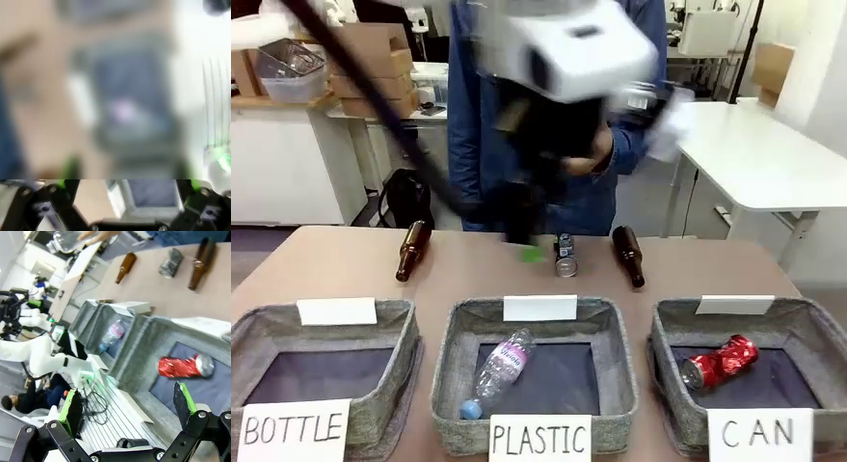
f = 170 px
Camera-to-point (110, 433) range, in millimetres?
768 mm.

For this image, determine the depth of point (199, 288). (Unit: millimetres)
460 mm.

How much is the distance from the red can at (184, 366) to point (110, 433), in millimetres?
573 mm.

Which is further into the scene, point (116, 424) or the red can at (184, 366)?
Point (116, 424).

Depth comparison between point (15, 386) and point (133, 285): which is farther?
Point (15, 386).

